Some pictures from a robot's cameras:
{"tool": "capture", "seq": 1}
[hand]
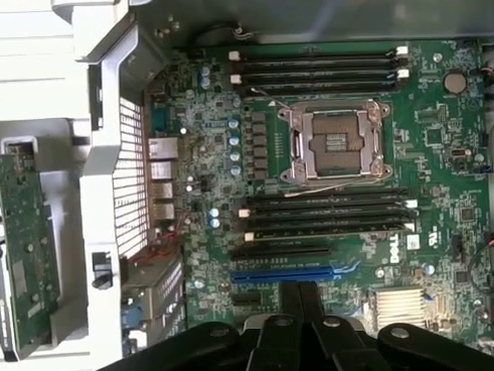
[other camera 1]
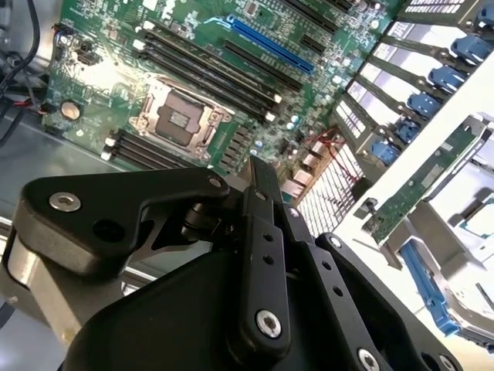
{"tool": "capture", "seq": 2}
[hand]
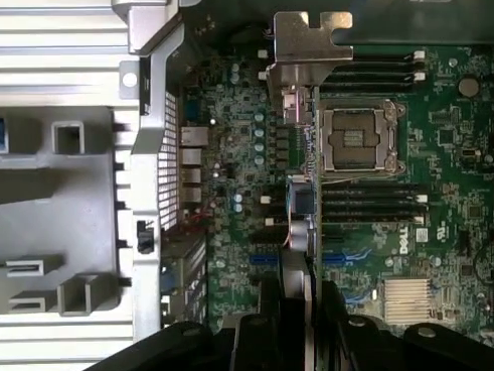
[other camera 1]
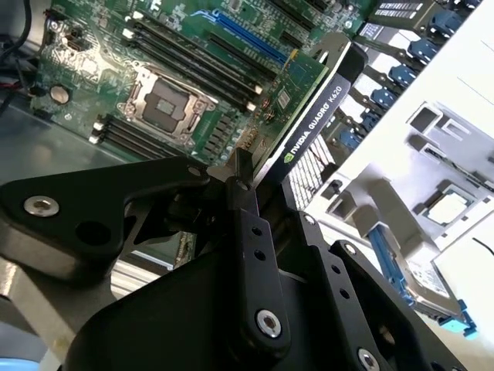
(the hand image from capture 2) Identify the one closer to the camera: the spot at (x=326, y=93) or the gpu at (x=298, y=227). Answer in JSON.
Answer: {"estimate": "gpu at (x=298, y=227)"}
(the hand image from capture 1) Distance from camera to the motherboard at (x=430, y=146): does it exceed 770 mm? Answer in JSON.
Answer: {"estimate": false}
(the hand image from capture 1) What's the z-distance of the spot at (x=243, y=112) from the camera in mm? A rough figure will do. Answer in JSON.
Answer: {"estimate_mm": 353}
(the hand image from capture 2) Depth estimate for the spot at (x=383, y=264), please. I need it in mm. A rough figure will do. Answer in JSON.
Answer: {"estimate_mm": 384}
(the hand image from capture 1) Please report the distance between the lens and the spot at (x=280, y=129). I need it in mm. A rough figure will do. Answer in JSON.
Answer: {"estimate_mm": 352}
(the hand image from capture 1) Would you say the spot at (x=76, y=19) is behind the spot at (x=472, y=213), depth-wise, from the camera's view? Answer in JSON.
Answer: {"estimate": false}
